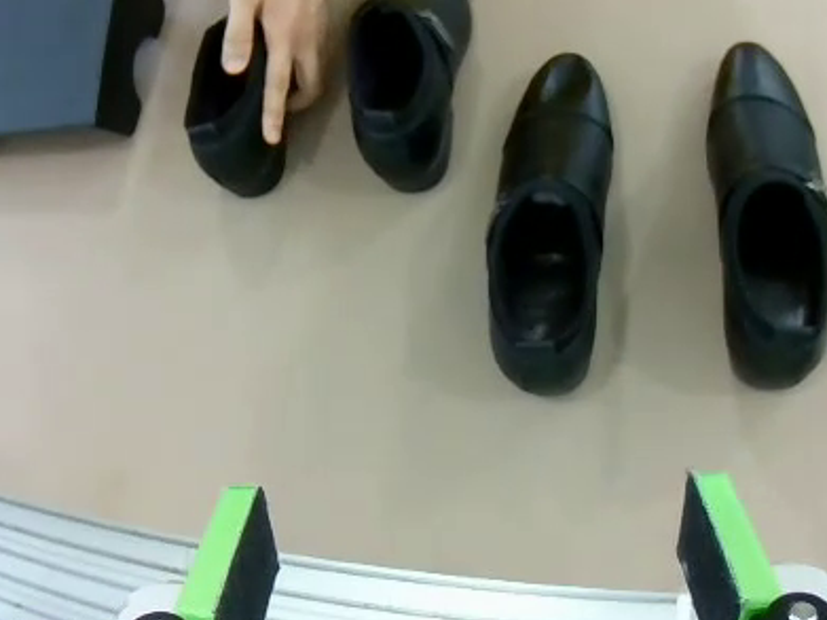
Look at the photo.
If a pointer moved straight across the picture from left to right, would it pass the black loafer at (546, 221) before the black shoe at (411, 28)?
no

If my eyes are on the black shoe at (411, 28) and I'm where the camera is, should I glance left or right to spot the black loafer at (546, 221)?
right

